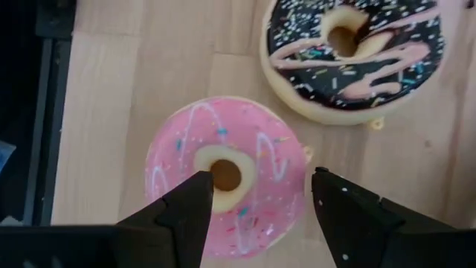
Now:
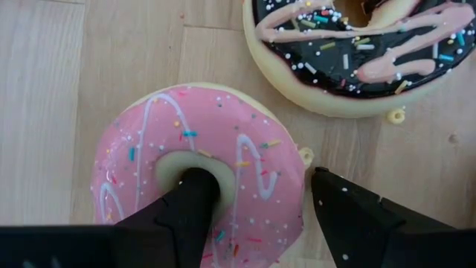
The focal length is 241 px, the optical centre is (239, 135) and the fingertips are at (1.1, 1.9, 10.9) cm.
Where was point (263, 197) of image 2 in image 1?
[277, 179]
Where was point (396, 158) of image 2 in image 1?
[381, 159]
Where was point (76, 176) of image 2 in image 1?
[128, 164]
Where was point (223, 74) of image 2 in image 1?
[243, 91]
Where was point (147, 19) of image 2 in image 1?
[186, 48]
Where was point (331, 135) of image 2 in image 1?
[327, 139]
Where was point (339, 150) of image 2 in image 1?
[335, 150]
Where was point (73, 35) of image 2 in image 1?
[129, 59]
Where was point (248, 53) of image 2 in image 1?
[263, 75]
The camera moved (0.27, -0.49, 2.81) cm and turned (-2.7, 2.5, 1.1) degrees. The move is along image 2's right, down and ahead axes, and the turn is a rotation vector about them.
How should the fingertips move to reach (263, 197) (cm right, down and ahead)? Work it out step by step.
In image 1: (277, 179)
Lens distortion: small
With the camera's turn undone = (277, 179) rotated by (2.7, -2.5, -1.1) degrees = (267, 167)
Disparity in y = 167 - 197 = -30 px
Pixels from centre = 167 - 135 = 32 px
Depth = (focal length * move down - pixels from centre * move ahead) / disparity = (241 * (-0.49) - 32 * 2.81) / (-30) = (-118.09 - 89.92) / (-30) = -208.01 / (-30) = 6.9 cm
Right of the camera = (x - centre x) * depth / focal length = (263 - 239) * 6.9 / 241 = 0.7 cm
Down from the camera = (y - centre y) * depth / focal length = (197 - 135) * 6.9 / 241 = 1.8 cm
Offset = (right, down, depth) - fingertips = (0.7, 1.8, 6.9) - (1.1, 1.9, 10.9) = (-0.4, -0.1, -4.0) cm
Between the fingers? maybe
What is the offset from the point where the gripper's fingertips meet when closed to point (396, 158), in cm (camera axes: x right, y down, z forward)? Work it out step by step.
In image 1: (381, 159)
Lens distortion: small
With the camera's turn undone = (381, 159) rotated by (2.7, -2.5, -1.1) degrees = (367, 145)
Disparity in x = 367 - 396 = -29 px
Pixels from centre = 367 - 239 = 128 px
Depth = (focal length * move right - pixels from centre * move ahead) / disparity = (241 * 0.27 - 128 * 2.81) / (-29) = (65.07 - 359.68) / (-29) = -294.61 / (-29) = 10.2 cm
Right of the camera = (x - centre x) * depth / focal length = (396 - 239) * 10.2 / 241 = 6.6 cm
Down from the camera = (y - centre y) * depth / focal length = (158 - 135) * 10.2 / 241 = 1.0 cm
Offset = (right, down, depth) - fingertips = (6.6, 1.0, 10.2) - (1.1, 1.9, 10.9) = (5.5, -0.9, -0.7) cm
Between the fingers? no
